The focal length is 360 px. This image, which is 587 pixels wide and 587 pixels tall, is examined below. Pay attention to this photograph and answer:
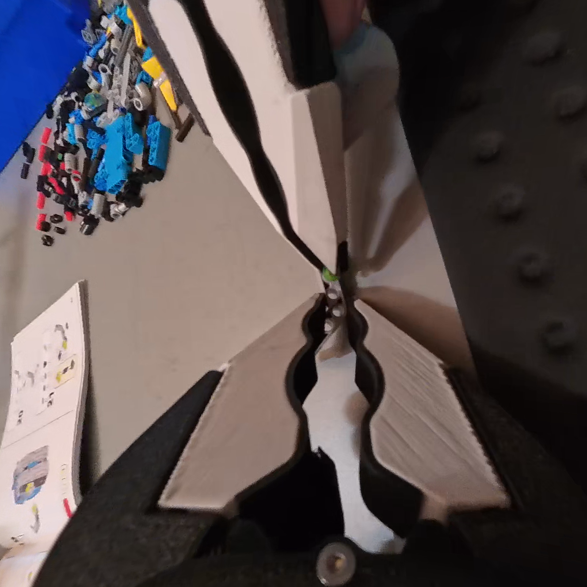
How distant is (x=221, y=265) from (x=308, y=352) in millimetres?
126

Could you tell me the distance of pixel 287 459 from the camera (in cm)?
6.8

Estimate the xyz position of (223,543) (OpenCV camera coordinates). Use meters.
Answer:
(-0.012, 0.043, 0.058)

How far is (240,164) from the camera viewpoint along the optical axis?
0.451ft

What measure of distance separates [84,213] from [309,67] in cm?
28.9

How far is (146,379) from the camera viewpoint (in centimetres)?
23.7

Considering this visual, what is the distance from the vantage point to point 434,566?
0.146 ft

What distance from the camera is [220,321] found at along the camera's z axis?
0.21 metres

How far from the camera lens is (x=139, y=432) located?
0.23 meters

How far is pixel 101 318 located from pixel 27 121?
0.931ft

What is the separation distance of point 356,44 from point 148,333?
0.20 m

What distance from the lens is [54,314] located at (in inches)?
12.96

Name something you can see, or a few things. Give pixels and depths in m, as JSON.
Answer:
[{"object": "grey table", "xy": [192, 276], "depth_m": 0.230}, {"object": "open instruction booklet", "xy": [46, 405], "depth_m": 0.299}, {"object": "green pin", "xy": [330, 275], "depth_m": 0.145}]

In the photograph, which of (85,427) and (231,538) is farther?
(85,427)

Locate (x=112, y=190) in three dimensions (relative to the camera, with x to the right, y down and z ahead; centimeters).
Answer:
(-13.4, -7.5, 30.7)

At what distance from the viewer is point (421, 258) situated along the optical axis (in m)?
0.14

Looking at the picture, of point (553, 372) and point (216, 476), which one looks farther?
point (553, 372)

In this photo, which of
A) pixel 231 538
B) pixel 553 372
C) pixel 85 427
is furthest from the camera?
pixel 85 427
